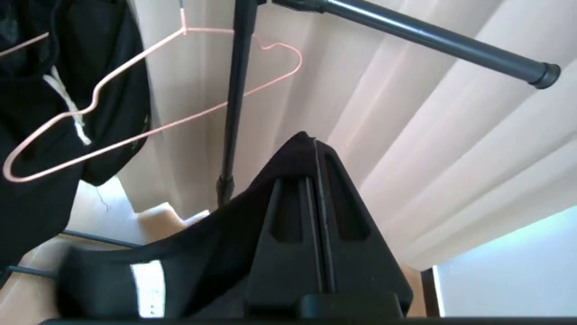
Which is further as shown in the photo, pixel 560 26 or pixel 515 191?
pixel 515 191

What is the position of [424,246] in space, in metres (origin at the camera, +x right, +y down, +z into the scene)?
(0.580, 0.349, 1.229)

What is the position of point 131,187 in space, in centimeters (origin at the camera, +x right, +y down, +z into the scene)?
(-58.6, 9.0, 108.9)

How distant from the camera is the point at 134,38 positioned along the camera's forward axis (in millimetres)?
569

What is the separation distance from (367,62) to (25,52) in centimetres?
56.4

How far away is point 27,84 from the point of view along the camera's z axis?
40.8cm

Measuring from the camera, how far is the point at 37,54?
433mm

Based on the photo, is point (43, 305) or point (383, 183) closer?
point (383, 183)

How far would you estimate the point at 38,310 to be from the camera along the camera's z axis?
1.038 metres

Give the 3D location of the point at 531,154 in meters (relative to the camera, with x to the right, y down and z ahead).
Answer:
(0.608, -0.022, 0.717)

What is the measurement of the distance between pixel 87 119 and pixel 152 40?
206 mm

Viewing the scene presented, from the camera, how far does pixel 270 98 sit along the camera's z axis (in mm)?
722

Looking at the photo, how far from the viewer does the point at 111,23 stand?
0.498 meters

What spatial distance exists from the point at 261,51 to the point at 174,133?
40.9 cm

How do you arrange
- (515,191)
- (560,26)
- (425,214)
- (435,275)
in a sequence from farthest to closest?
(435,275), (425,214), (515,191), (560,26)

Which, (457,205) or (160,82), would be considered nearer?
(160,82)

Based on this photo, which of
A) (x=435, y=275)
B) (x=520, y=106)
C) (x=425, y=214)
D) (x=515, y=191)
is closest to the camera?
(x=520, y=106)

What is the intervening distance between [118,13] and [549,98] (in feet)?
2.755

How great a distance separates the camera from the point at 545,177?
78.2 cm

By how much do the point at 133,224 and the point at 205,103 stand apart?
785 millimetres

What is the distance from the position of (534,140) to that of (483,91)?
22.2 centimetres

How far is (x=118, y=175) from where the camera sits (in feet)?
3.268

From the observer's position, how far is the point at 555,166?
0.741 m
